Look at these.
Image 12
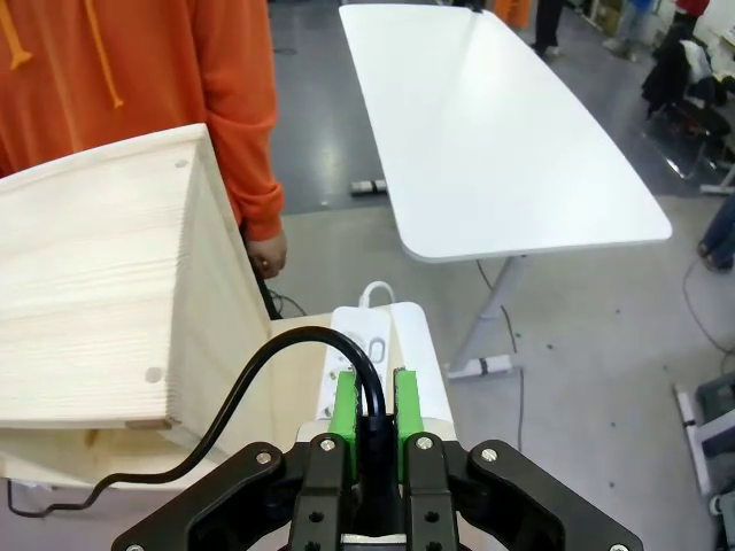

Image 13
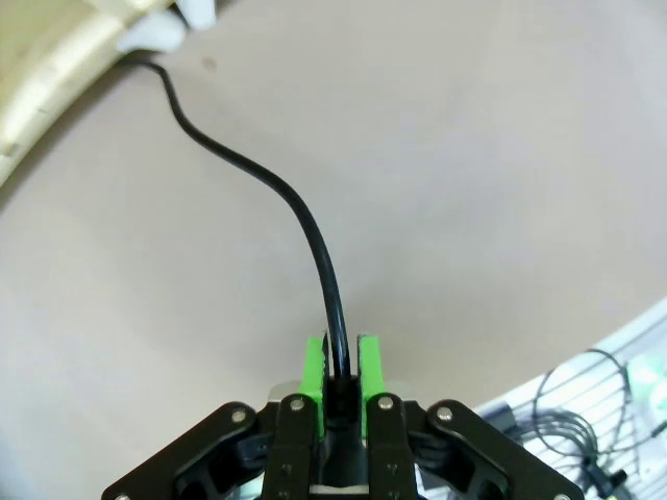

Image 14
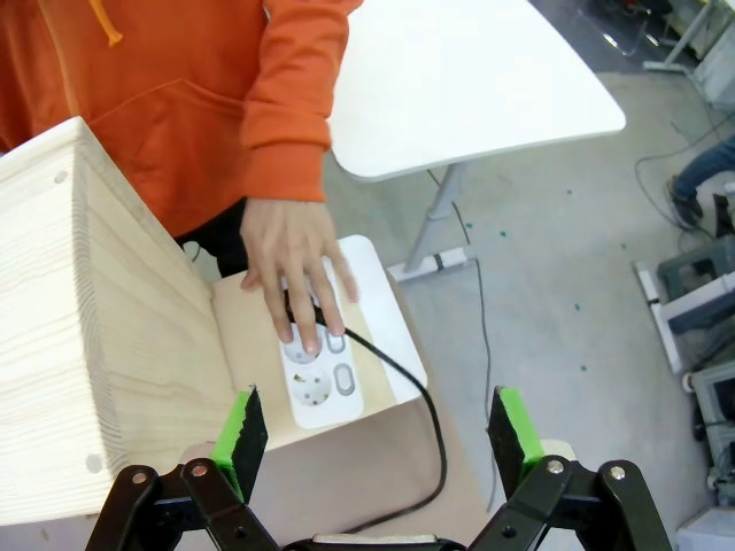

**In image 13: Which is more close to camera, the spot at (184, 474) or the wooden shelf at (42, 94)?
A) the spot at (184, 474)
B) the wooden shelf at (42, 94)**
A

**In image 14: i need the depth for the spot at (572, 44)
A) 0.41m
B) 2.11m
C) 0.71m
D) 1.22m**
B

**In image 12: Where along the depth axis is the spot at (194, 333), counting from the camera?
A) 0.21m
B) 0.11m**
A

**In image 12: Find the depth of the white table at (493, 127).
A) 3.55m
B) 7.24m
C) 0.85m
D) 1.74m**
C

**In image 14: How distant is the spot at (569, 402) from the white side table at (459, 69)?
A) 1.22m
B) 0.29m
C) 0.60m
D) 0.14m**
A

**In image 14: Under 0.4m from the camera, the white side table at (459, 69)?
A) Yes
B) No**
B

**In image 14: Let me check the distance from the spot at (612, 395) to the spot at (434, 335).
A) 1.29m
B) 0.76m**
B

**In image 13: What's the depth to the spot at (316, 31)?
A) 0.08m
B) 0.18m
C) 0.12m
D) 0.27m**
D

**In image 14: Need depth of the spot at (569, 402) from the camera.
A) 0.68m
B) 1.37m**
B

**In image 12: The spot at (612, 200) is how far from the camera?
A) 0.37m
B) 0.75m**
B

